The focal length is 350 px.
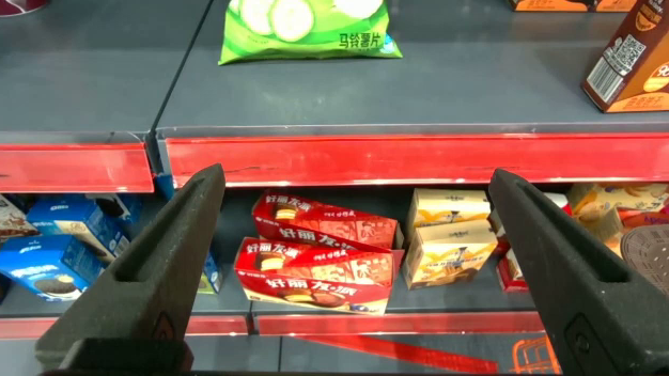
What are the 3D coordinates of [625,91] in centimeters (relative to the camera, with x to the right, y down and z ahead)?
(22.7, -7.5, 26.8)

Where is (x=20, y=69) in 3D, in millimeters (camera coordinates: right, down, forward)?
(-294, -111, 323)

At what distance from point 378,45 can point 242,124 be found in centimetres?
15.1

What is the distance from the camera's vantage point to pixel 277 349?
2.877 ft

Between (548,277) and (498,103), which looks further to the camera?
(498,103)

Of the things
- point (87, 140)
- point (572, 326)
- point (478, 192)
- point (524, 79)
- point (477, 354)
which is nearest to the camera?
point (572, 326)

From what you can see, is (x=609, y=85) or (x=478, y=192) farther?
(x=478, y=192)

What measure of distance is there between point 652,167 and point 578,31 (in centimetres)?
18.9

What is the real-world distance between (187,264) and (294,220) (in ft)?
1.600

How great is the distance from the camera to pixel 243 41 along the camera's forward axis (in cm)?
31.4

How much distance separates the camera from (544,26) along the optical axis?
0.410 metres

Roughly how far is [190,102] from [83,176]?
101 millimetres

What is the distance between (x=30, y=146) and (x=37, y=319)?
1.550 feet

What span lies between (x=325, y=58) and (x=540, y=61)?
0.737ft

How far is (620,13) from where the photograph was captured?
43.2 centimetres

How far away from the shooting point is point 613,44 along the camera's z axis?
0.889 ft

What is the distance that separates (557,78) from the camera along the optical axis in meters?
0.340

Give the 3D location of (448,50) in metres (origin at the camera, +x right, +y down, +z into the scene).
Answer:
(0.121, -0.146, 0.368)

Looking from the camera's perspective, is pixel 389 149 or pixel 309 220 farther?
pixel 309 220

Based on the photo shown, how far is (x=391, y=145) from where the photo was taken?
288 mm

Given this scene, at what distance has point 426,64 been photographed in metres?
0.348

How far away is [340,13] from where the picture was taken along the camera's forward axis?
0.303 meters

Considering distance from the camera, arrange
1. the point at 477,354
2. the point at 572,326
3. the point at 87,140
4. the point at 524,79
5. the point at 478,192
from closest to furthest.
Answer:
the point at 572,326, the point at 87,140, the point at 524,79, the point at 478,192, the point at 477,354
